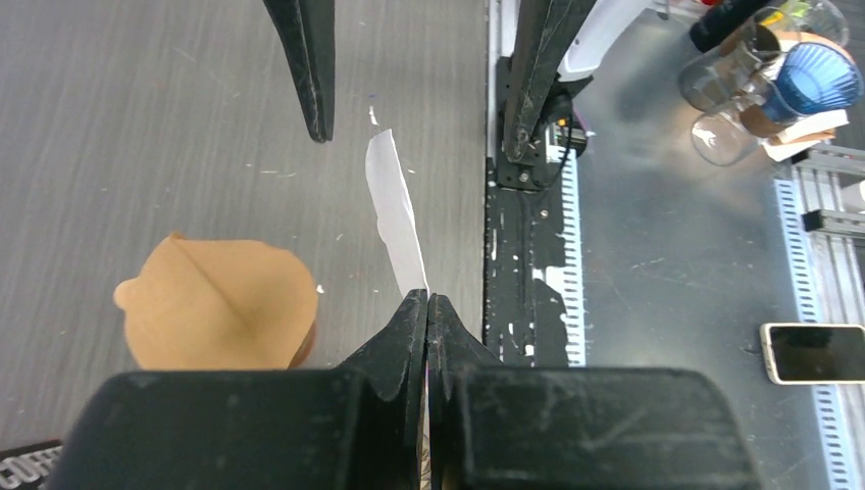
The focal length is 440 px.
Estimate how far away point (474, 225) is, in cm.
55.9
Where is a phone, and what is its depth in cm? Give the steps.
Location: (814, 352)
Edges: (812, 324), (812, 384)
Size in pixels = 384 − 324 = 60 px
Real size ≈ 8.2 cm
Distance = focal length × real size ÷ size in pixels = 440 × 8.2 ÷ 60 = 60.1 cm
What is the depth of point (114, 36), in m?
0.527
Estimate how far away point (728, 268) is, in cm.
61.7
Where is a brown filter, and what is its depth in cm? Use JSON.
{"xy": [219, 306], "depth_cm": 32.8}
